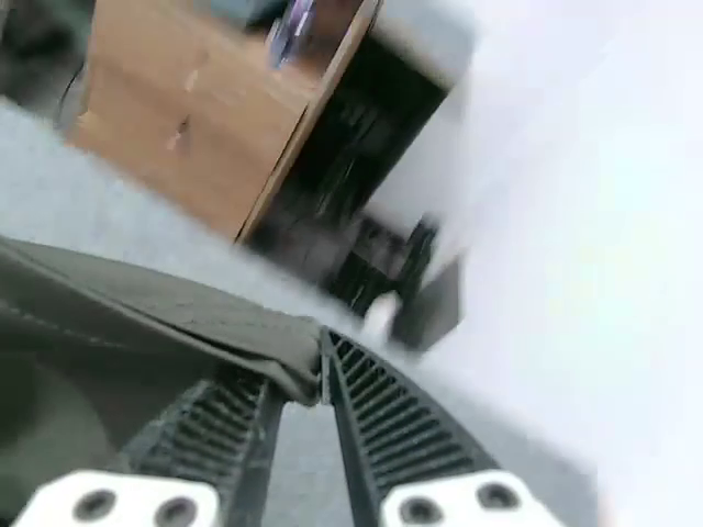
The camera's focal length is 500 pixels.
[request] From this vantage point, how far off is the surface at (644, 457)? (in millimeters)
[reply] It's about 598 mm away.
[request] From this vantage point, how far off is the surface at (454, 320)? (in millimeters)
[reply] It's about 1189 mm away.
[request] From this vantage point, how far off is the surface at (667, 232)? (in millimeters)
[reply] It's about 755 mm away.
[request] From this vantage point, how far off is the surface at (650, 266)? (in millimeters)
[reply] It's about 750 mm away.
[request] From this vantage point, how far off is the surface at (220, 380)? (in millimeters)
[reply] It's about 102 mm away.
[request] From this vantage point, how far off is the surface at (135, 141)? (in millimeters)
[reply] It's about 1220 mm away.
